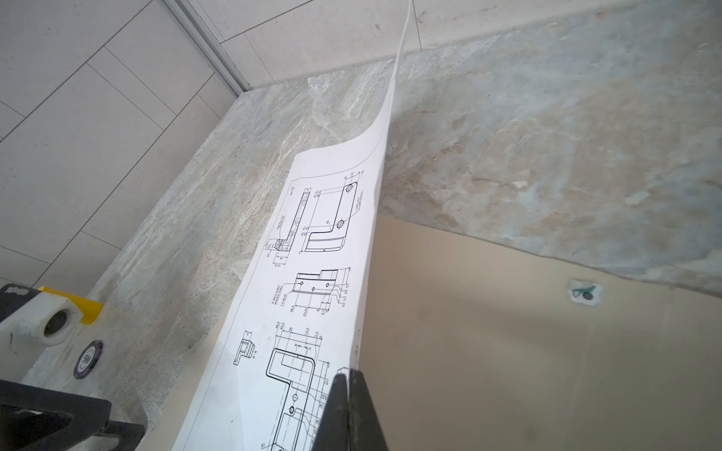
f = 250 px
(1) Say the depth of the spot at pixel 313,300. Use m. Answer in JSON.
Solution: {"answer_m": 0.189}
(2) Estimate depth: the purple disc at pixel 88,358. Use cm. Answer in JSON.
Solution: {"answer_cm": 30.1}
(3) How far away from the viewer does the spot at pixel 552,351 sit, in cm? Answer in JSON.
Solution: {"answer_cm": 12.2}
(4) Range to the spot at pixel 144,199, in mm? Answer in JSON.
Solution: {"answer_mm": 487}
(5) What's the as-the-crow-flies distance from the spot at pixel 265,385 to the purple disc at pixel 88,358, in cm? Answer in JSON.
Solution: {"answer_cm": 28.4}
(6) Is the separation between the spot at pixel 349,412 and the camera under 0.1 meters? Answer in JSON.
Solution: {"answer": true}
